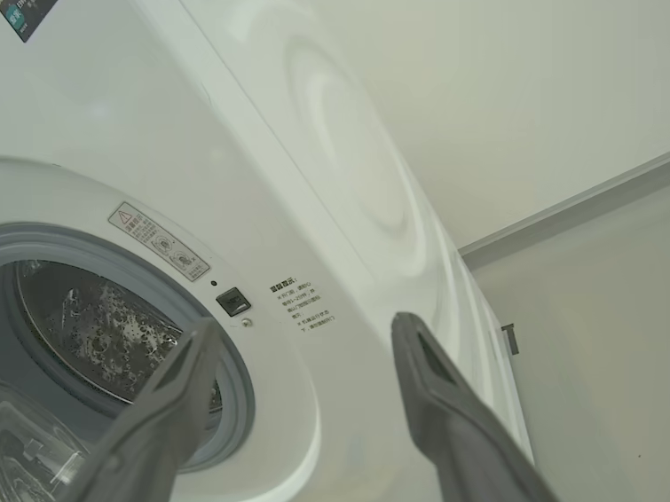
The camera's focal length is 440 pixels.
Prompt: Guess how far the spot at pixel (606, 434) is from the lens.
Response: 0.582 meters.

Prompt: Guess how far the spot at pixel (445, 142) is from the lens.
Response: 0.880 meters.

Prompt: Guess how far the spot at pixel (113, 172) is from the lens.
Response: 0.283 meters.

